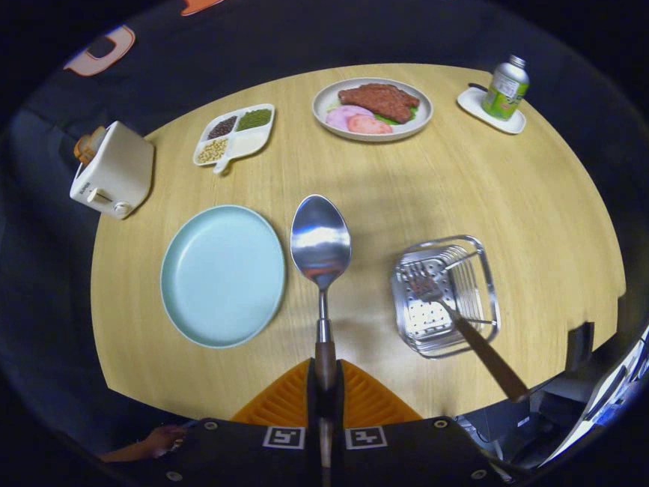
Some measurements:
Which has the larger depth value, point (x=517, y=245) or point (x=153, y=191)?
Answer: For point (x=517, y=245) versus point (x=153, y=191), the deeper object is point (x=153, y=191).
Which has the larger depth value, point (x=374, y=350) or the pale blue plate at (x=221, y=274)?
Answer: For point (x=374, y=350) versus the pale blue plate at (x=221, y=274), the deeper object is the pale blue plate at (x=221, y=274).
Which has the larger depth value, point (x=408, y=115) or the spoon at (x=320, y=246)?
Answer: For point (x=408, y=115) versus the spoon at (x=320, y=246), the deeper object is point (x=408, y=115).
Which has the larger depth value, point (x=171, y=395) or point (x=448, y=404)?
Answer: For point (x=171, y=395) versus point (x=448, y=404), the deeper object is point (x=171, y=395).
